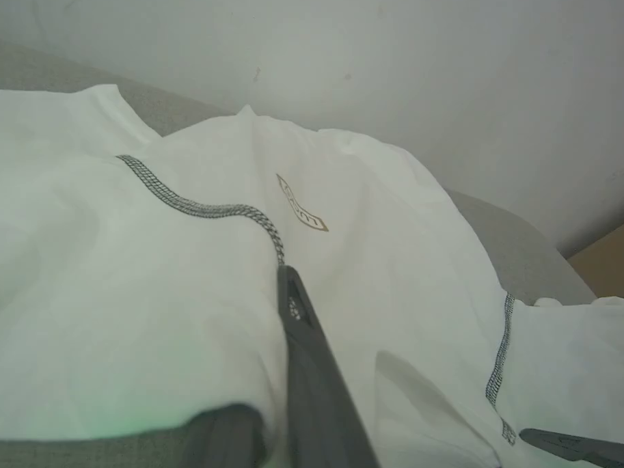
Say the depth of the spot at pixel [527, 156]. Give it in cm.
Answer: roughly 67 centimetres
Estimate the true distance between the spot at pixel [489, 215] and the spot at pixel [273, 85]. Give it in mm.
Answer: roughly 374 millimetres
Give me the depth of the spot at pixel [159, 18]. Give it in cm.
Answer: roughly 39 centimetres
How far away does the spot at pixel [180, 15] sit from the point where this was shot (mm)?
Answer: roughly 395 millimetres
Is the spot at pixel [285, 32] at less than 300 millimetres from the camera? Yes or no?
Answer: no
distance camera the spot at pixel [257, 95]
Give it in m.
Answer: roughly 0.49 metres
